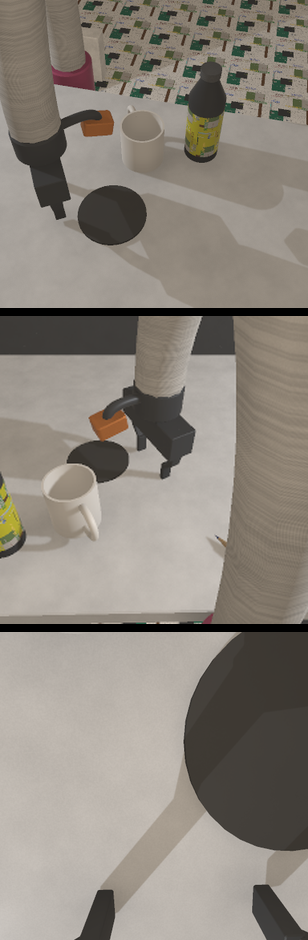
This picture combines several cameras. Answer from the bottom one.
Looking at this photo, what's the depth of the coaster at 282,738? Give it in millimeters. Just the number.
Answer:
110
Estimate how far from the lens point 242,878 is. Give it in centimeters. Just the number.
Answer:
12.6
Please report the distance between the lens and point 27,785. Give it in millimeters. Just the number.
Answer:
112
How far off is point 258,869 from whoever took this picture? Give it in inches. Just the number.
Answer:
4.9
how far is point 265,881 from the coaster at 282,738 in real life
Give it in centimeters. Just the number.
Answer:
7.1
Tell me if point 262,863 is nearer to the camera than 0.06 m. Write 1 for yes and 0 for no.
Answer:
0
